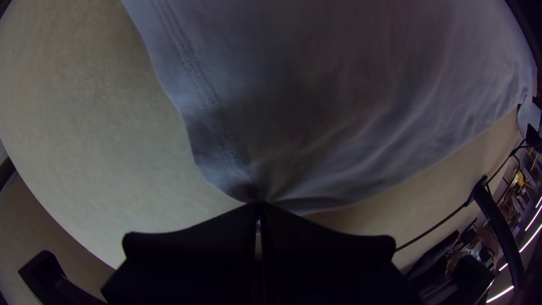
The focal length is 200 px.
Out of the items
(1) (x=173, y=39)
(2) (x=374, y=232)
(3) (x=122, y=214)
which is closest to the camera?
(1) (x=173, y=39)

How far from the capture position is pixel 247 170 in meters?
0.102

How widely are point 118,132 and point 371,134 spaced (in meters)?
0.138

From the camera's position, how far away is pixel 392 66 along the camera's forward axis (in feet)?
0.230

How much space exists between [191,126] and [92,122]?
0.067 meters

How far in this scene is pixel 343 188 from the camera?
11.5 cm

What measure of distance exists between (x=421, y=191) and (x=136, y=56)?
22.4cm

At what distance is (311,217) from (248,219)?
0.237 feet

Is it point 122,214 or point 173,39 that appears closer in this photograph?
point 173,39

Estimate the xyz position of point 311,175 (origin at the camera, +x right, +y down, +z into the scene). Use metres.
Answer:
(0.030, 0.012, 0.107)

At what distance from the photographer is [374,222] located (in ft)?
0.467

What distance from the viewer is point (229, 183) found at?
10.7 cm

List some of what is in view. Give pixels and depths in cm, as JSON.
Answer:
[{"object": "shirt", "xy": [339, 85], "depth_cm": 7.7}]

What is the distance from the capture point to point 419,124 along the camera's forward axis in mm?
87

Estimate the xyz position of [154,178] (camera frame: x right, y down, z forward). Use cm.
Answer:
(-6.3, 1.4, 10.7)

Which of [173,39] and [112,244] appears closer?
[173,39]

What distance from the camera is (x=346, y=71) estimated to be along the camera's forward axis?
73 mm

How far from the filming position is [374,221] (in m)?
0.142
